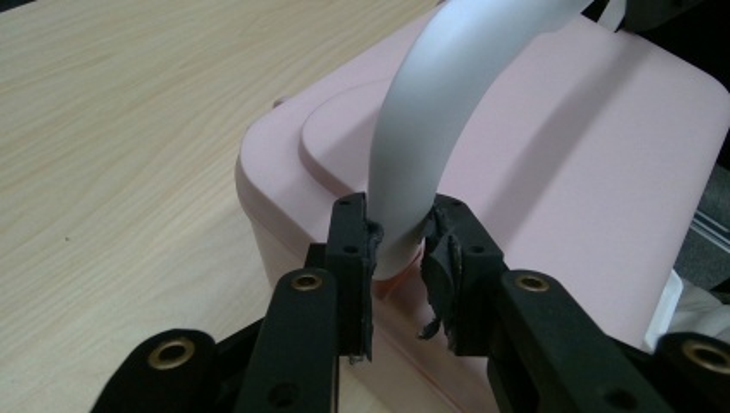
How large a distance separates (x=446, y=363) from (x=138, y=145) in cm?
30.9

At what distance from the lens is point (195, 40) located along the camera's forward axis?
37.7cm

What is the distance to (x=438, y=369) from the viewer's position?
0.320 feet

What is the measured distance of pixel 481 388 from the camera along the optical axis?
0.092 meters

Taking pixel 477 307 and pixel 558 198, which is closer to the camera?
pixel 477 307

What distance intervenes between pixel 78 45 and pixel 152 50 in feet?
0.217

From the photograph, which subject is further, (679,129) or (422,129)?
(679,129)

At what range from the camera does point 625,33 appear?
0.207 meters

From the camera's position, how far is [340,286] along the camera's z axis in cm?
7.7

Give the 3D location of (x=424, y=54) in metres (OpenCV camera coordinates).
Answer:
(0.011, -0.029, 0.070)

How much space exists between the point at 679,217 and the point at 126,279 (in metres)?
0.310

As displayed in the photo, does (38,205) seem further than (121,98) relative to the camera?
No

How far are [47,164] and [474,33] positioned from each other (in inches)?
13.53

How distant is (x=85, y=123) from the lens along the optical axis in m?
0.310

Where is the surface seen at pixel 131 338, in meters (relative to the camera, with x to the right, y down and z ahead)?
(-0.147, 0.083, 0.234)

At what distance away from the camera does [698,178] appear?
16.5 centimetres

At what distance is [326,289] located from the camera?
6.9 centimetres
